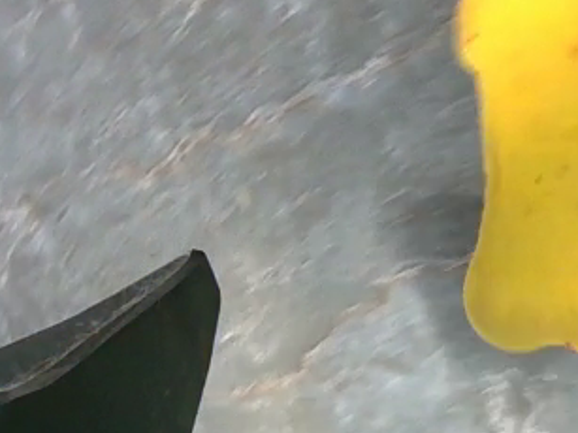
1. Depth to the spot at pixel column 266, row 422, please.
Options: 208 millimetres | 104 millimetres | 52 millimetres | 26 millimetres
208 millimetres
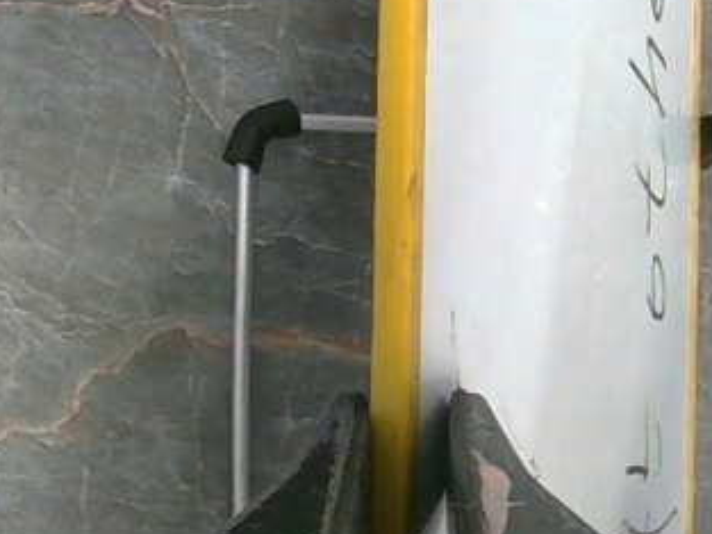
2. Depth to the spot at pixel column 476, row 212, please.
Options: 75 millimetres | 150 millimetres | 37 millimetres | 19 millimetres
150 millimetres
